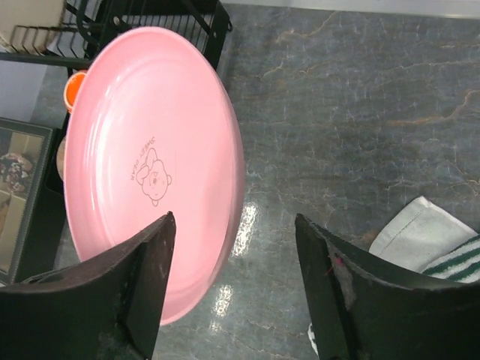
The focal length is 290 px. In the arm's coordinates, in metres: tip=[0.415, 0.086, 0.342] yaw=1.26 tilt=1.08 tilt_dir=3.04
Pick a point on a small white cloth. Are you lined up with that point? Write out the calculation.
Small white cloth: at (424, 232)
Where the gripper would land if it went straight down: (234, 221)
Error right in the image ≈ 0.141 m
Error up in the image ≈ -0.007 m
Image right, in the arm's axes = (cos(yaw), sin(yaw)) = (cos(1.26), sin(1.26)) = (0.306, 0.952)
Image up, in the arm's axes = (-sin(yaw), cos(yaw)) = (-0.952, 0.306)
Move = error right × image right + error up × image up = 0.141 × (0.306, 0.952) + (-0.007) × (-0.952, 0.306) = (0.050, 0.132) m
Goal = tip + move = (0.415, 0.086) + (0.050, 0.132) = (0.465, 0.218) m
Distance to move = √(0.050² + 0.132²) = 0.141 m
Lined up (within 0.02 m)? 0.141 ≥ 0.02, so no
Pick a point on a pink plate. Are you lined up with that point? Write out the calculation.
Pink plate: at (154, 146)
Where the gripper would land if it went straight down: (234, 221)
Error right in the image ≈ -0.080 m
Error up in the image ≈ 0.058 m
Image right, in the arm's axes = (cos(yaw), sin(yaw)) = (cos(1.26), sin(1.26)) = (0.306, 0.952)
Image up, in the arm's axes = (-sin(yaw), cos(yaw)) = (-0.952, 0.306)
Move = error right × image right + error up × image up = -0.080 × (0.306, 0.952) + 0.058 × (-0.952, 0.306) = (-0.080, -0.058) m
Goal = tip + move = (0.415, 0.086) + (-0.080, -0.058) = (0.335, 0.028) m
Distance to move = √((-0.080)² + (-0.058)²) = 0.099 m
Lined up (within 0.02 m)? 0.099 ≥ 0.02, so no
